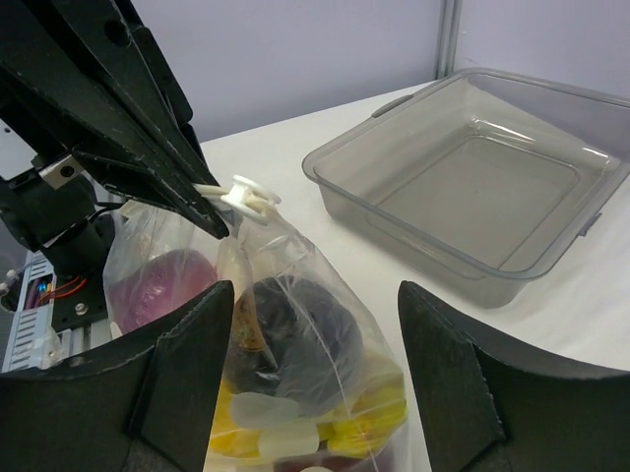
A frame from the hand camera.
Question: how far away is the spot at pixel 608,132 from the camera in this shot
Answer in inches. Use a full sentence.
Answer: The spot at pixel 608,132 lies at roughly 21.8 inches from the camera.

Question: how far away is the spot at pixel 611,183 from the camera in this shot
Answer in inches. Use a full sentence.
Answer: The spot at pixel 611,183 lies at roughly 16.1 inches from the camera.

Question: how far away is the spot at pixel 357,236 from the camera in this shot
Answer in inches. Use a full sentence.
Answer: The spot at pixel 357,236 lies at roughly 20.0 inches from the camera.

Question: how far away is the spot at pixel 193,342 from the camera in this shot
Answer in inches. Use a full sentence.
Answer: The spot at pixel 193,342 lies at roughly 4.0 inches from the camera.

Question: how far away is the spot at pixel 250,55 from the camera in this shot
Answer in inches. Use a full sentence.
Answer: The spot at pixel 250,55 lies at roughly 27.8 inches from the camera.

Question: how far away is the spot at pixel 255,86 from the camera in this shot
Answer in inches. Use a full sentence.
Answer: The spot at pixel 255,86 lies at roughly 29.3 inches from the camera.

